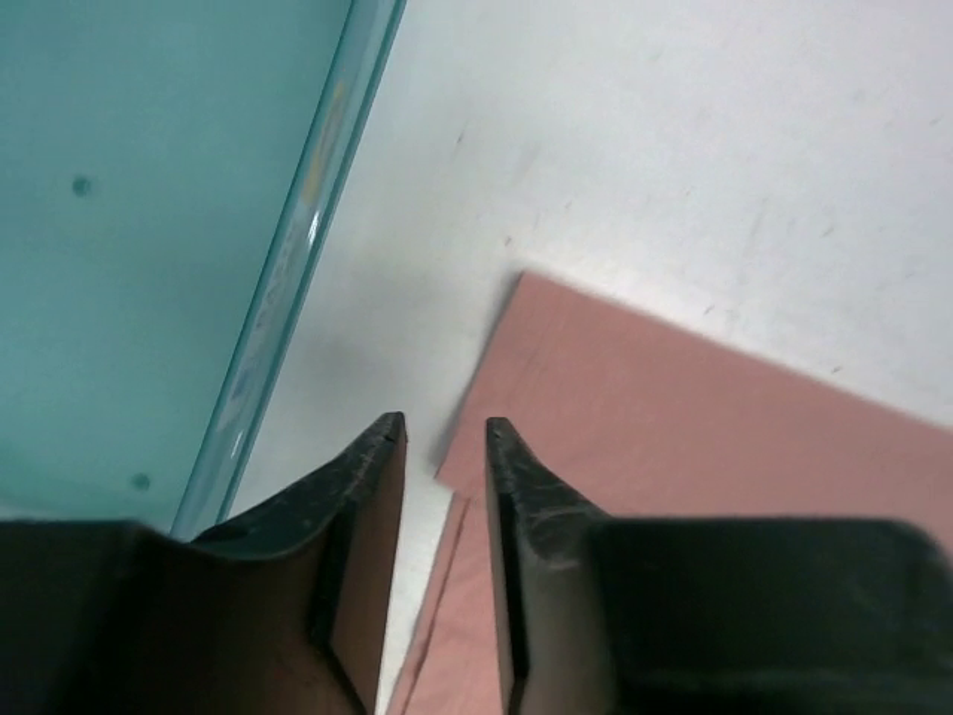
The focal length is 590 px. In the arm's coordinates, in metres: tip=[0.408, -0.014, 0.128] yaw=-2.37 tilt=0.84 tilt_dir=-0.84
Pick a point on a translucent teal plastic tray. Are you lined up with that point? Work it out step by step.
Translucent teal plastic tray: pixel (180, 133)
Where the gripper would land if lowered straight down: (444, 388)
Gap right in the image ≈ -0.113 m
Gap up in the image ≈ 0.112 m
Image right, in the arm's axes = (cos(yaw), sin(yaw)) = (cos(-2.37), sin(-2.37)) = (-0.717, -0.697)
Image up, in the arm's axes = (-sin(yaw), cos(yaw)) = (0.697, -0.717)
Move = gap right × image right + gap up × image up = -0.113 × (-0.717, -0.697) + 0.112 × (0.697, -0.717) = (0.159, -0.002) m
New position = tip + move = (0.408, -0.014) + (0.159, -0.002) = (0.567, -0.016) m
Length of the move = √(0.159² + (-0.002)²) = 0.159 m
Lined up (within 0.02 m)? 0.159 ≥ 0.02, so no
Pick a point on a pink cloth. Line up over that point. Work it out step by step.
Pink cloth: pixel (660, 420)
Where the gripper would land if lowered straight down: (444, 388)
Gap right in the image ≈ 0.099 m
Gap up in the image ≈ -0.015 m
Image right, in the arm's axes = (cos(yaw), sin(yaw)) = (cos(-2.37), sin(-2.37)) = (-0.717, -0.697)
Image up, in the arm's axes = (-sin(yaw), cos(yaw)) = (0.697, -0.717)
Move = gap right × image right + gap up × image up = 0.099 × (-0.717, -0.697) + (-0.015) × (0.697, -0.717) = (-0.081, -0.058) m
New position = tip + move = (0.408, -0.014) + (-0.081, -0.058) = (0.327, -0.072) m
Length of the move = √((-0.081)² + (-0.058)²) = 0.100 m
Lined up before moving (within 0.02 m)? 0.100 ≥ 0.02, so no
